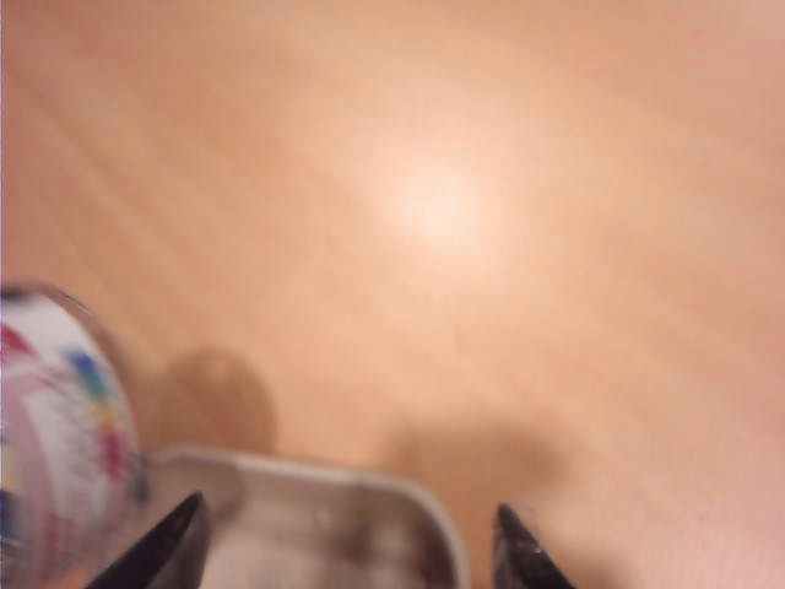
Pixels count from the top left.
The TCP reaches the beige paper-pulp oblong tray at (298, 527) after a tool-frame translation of 44 mm left, 164 mm down and 114 mm forward.
